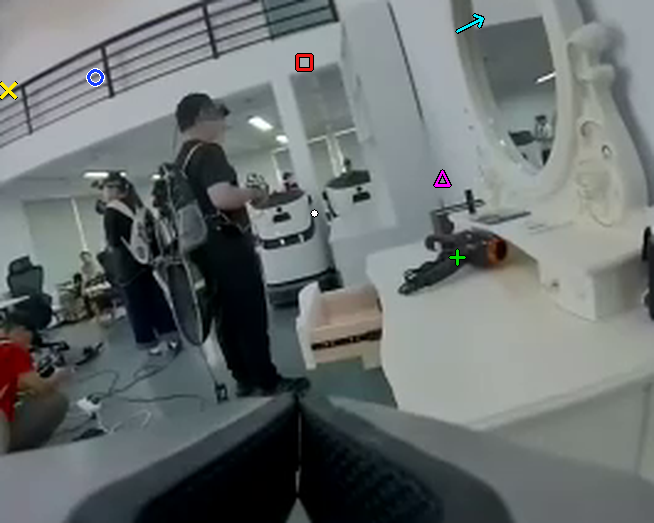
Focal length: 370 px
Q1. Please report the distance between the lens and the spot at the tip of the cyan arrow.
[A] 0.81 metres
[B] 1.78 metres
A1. A

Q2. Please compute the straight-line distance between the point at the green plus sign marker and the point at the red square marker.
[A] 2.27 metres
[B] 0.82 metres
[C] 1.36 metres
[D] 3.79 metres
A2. D

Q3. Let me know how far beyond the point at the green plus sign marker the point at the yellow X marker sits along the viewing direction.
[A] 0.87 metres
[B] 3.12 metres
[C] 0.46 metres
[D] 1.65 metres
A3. B

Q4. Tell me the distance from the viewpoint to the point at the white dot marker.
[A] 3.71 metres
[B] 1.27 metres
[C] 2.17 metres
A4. A

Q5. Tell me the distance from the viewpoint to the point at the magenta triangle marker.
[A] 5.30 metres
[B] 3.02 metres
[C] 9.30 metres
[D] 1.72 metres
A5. D

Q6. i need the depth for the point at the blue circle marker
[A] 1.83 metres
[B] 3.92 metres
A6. B

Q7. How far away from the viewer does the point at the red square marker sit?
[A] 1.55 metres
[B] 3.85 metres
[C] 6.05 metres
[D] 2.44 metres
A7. B

